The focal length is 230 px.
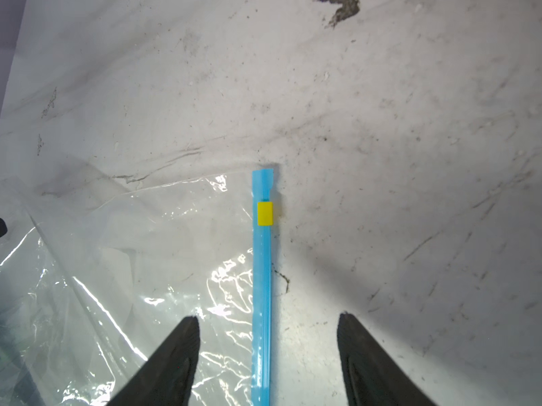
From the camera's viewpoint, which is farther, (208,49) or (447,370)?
(208,49)

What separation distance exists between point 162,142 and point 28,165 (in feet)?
0.899

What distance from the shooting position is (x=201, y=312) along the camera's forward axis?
17.0 centimetres

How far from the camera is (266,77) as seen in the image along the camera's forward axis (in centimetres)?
15.6

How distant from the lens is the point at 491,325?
0.342 feet

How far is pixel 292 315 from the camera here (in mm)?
142

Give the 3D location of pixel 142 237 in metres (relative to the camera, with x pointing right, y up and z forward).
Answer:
(-0.115, -0.029, 0.201)

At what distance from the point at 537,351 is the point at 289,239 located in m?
0.114

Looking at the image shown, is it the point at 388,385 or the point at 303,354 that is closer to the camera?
the point at 388,385

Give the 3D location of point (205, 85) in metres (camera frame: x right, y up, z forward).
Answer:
(-0.052, 0.088, 0.179)

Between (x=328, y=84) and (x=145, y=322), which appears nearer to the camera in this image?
(x=328, y=84)

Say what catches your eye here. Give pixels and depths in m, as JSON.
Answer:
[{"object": "zipper", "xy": [261, 281], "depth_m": 0.144}]

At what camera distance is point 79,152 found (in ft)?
0.835

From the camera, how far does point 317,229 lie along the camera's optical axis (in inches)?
5.42

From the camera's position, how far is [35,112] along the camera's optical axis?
31.3 centimetres

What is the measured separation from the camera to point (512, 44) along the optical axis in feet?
0.341

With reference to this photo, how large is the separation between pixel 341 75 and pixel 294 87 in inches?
1.16

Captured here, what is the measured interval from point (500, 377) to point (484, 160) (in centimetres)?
8.9
